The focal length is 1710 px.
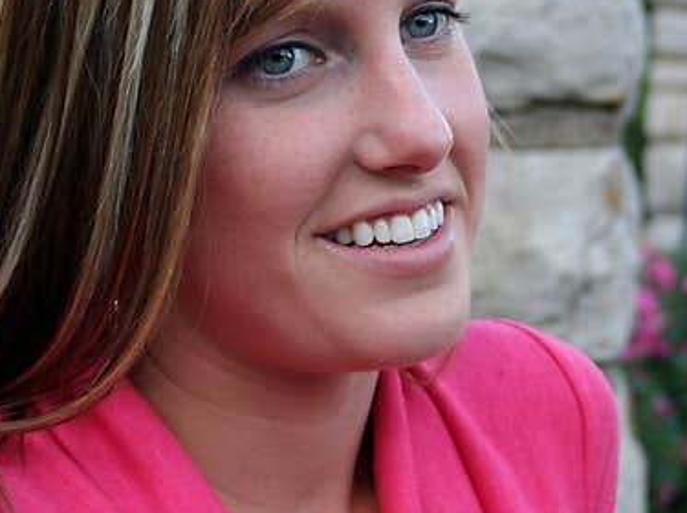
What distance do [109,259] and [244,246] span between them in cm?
9

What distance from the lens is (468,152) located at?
125cm

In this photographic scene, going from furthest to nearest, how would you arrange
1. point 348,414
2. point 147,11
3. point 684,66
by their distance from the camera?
point 684,66
point 348,414
point 147,11

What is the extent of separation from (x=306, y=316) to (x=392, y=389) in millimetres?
218

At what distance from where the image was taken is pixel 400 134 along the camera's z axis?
1155 millimetres

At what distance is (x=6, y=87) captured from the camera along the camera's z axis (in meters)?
1.15

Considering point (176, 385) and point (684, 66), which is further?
point (684, 66)

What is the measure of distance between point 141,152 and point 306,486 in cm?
32

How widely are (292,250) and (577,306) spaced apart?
1300 mm

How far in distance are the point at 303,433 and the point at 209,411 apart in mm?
75

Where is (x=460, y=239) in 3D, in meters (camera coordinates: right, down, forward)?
(0.08, -0.01, 1.24)

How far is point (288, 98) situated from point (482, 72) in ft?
4.17

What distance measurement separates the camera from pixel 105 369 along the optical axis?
3.86ft

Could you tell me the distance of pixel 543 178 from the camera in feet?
7.90

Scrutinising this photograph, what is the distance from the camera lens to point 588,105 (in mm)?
2425

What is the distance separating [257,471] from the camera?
4.20ft

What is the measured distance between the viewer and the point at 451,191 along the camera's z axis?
1223 mm

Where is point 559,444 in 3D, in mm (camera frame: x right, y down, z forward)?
(186, 161, 1475)

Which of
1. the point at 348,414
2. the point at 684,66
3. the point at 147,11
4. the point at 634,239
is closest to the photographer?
the point at 147,11

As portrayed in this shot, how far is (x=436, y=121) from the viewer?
3.83 ft

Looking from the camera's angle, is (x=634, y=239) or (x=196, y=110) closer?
(x=196, y=110)

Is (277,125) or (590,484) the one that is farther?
(590,484)

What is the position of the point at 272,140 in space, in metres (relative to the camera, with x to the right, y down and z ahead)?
(-0.05, -0.08, 1.15)
